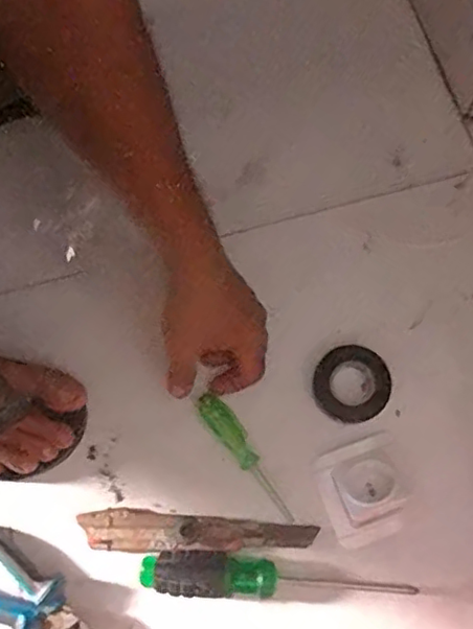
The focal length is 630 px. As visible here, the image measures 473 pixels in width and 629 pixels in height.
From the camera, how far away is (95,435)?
54.9 cm

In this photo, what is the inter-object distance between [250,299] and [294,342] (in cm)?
8.3

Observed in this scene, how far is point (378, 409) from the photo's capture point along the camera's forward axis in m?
0.521

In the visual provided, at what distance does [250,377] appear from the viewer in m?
0.524

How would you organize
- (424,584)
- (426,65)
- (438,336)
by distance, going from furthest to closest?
(426,65)
(438,336)
(424,584)

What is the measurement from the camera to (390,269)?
22.64 inches

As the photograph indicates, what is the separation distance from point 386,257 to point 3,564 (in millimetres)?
416

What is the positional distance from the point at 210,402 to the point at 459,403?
0.216 meters

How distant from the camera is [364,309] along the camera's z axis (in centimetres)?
56.7

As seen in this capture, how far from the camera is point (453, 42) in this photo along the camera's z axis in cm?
60.8

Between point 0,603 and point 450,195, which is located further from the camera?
point 450,195

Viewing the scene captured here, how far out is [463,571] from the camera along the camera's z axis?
491mm

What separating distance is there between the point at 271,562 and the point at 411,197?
351mm

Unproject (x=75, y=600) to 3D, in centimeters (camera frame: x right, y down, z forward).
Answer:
(-12.7, 22.7, 50.7)

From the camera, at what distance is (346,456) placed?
1.725ft

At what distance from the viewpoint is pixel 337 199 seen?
598 millimetres

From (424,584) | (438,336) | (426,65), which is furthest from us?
(426,65)

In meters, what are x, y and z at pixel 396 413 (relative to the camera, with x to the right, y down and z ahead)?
(0.138, 0.085, 0.535)

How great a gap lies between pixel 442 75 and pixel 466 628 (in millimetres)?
509

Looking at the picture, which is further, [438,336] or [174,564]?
[438,336]

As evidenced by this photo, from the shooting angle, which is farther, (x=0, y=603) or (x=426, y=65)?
(x=426, y=65)

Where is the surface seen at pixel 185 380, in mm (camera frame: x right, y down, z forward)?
(-41, 54, 514)

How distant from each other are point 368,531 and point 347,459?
0.193 feet
